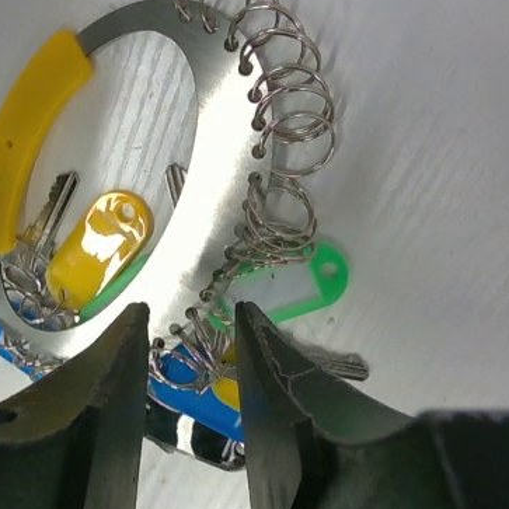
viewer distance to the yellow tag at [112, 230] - 18.6 centimeters
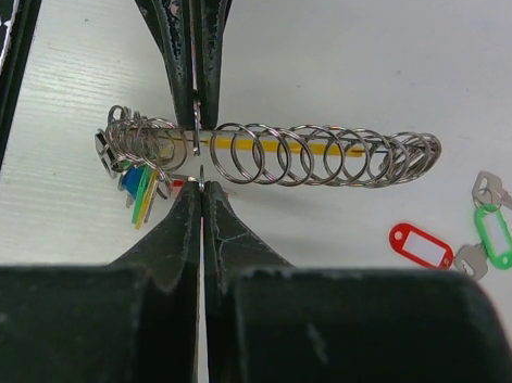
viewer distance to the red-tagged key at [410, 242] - 29.7 centimeters
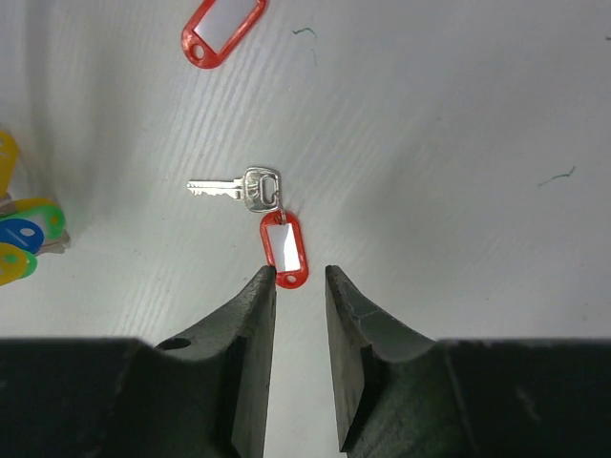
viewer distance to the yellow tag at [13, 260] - 16.9 centimeters
